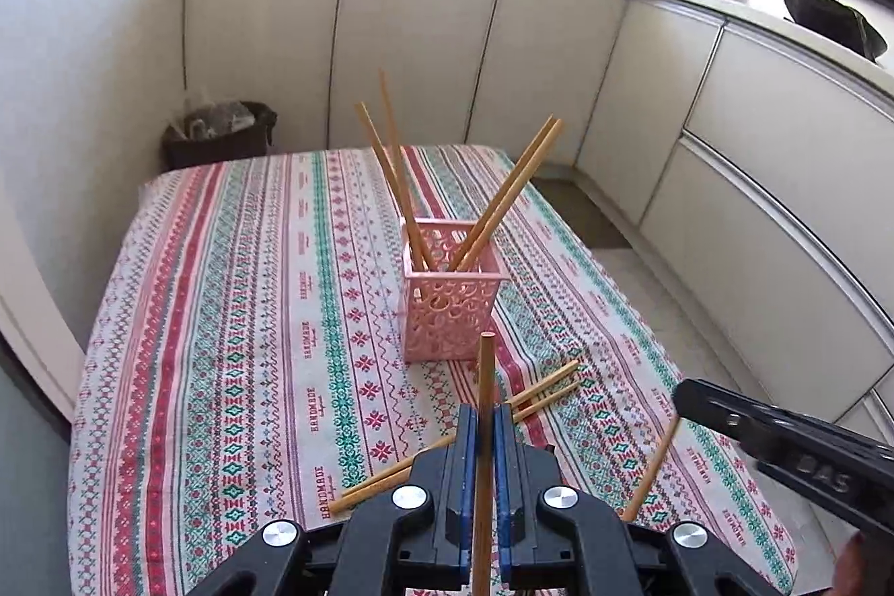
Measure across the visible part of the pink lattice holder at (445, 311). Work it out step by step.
Real span ≈ 7.2 cm
Opposite edges: (402, 289), (495, 295)
Span in pixels = √((495 − 402)² + (295 − 289)²) = 93 px
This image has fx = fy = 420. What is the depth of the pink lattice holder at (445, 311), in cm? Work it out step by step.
Depth = focal length × real span ÷ span in pixels = 420 × 7.2 ÷ 93 = 32.5 cm
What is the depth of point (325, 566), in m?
0.060
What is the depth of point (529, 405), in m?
0.353
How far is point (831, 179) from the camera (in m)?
0.549
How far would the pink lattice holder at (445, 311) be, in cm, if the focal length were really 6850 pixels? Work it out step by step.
Depth = focal length × real span ÷ span in pixels = 6850 × 7.2 ÷ 93 = 530.3 cm
